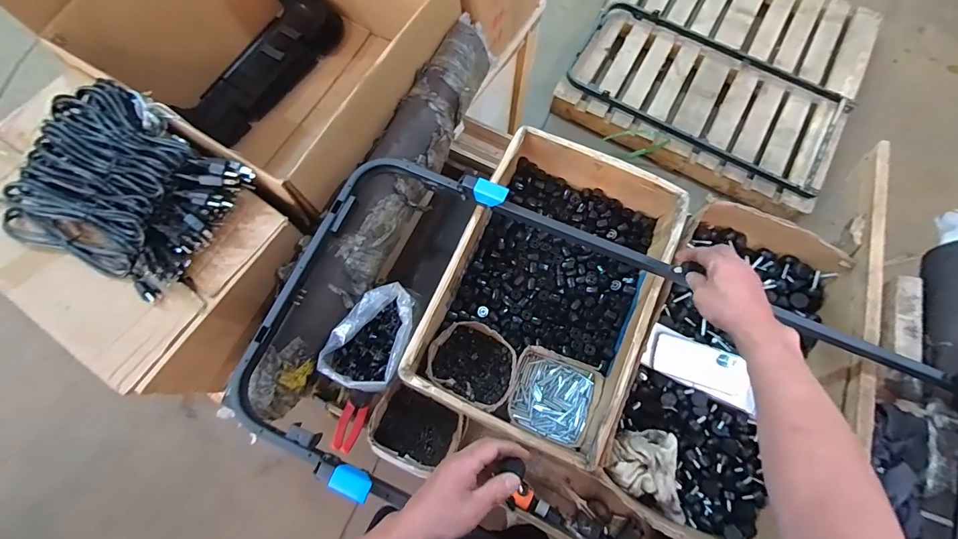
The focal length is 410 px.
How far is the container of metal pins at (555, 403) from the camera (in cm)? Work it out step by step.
Opposite edges: (513, 380), (593, 411)
Real size ≈ 15.9 cm
Size in the image = √((593 − 513)² + (411 − 380)²) = 86 px
Distance from the camera = focal length × real size / size in the image = 410 × 15.9 / 86 = 75.8 cm
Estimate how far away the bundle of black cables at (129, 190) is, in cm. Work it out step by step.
Opposite edges: (33, 142), (211, 240)
Real size ≈ 32.4 cm
Size in the image = √((211 − 33)² + (240 − 142)²) = 203 px
Distance from the camera = focal length × real size / size in the image = 410 × 32.4 / 203 = 65.4 cm
